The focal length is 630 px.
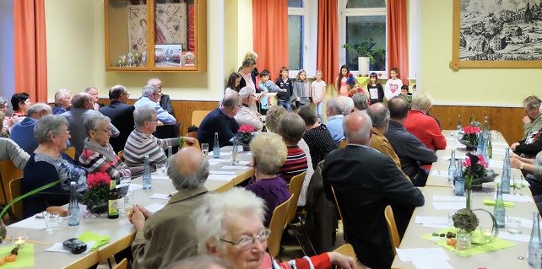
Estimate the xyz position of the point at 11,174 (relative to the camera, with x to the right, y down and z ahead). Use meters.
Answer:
(-2.23, 0.35, 5.50)

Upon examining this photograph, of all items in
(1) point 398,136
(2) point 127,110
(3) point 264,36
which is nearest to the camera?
(1) point 398,136

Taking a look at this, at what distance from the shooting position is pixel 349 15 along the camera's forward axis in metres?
14.3

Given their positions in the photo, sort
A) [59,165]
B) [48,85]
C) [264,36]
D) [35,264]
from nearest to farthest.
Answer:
[35,264] < [59,165] < [48,85] < [264,36]

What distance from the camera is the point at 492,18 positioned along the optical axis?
9679 mm

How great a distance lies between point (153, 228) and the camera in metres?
2.98

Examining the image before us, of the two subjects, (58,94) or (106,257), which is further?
(58,94)

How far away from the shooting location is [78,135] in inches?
281

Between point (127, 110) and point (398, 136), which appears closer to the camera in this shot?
point (398, 136)

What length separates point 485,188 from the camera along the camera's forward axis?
14.8 feet

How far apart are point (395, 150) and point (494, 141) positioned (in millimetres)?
2339

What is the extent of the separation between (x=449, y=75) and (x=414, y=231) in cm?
711

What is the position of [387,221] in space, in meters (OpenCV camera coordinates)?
(0.63, 0.47, 3.37)

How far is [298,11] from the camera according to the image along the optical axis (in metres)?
14.3

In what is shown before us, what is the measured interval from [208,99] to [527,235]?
8326mm

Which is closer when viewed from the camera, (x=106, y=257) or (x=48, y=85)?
(x=106, y=257)

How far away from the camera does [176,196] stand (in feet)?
10.4

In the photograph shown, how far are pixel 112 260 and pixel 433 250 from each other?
128 inches

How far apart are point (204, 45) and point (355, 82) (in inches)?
141

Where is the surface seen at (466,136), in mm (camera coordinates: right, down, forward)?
(2099, 18, 6708)

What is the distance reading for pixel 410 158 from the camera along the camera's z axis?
572 cm

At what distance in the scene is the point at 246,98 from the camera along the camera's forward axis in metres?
7.99

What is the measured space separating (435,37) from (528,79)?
62.2 inches
